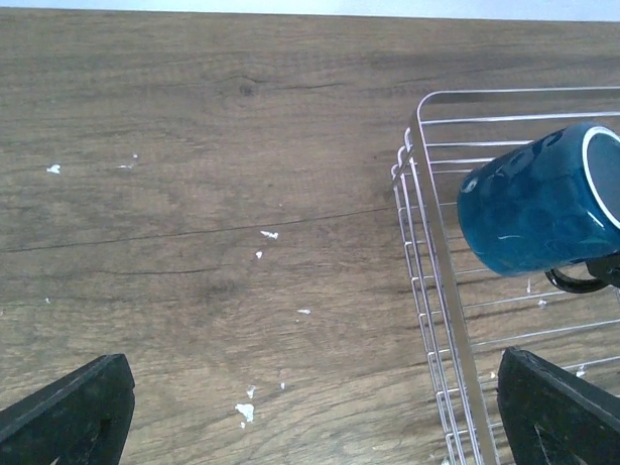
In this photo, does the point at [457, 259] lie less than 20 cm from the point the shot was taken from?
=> nope
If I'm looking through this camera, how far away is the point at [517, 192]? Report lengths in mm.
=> Approximately 237 mm.
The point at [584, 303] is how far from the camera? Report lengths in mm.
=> Approximately 373 mm.
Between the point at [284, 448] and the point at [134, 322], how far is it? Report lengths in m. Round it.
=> About 0.15 m apart.
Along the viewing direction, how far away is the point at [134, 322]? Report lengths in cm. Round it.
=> It's roughly 30 cm from the lens.
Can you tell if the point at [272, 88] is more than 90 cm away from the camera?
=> nope
